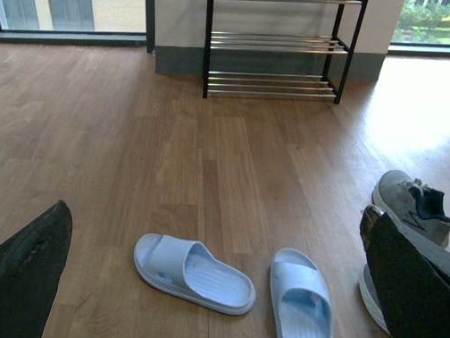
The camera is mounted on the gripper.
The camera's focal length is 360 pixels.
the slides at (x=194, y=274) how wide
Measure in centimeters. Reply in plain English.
The true width of the slides at (x=194, y=274) is 10.0cm.

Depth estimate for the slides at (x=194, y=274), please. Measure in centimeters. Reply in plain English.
The distance from the camera to the slides at (x=194, y=274) is 64.1cm.

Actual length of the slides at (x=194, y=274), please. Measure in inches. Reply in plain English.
The estimated length of the slides at (x=194, y=274) is 9.2in.

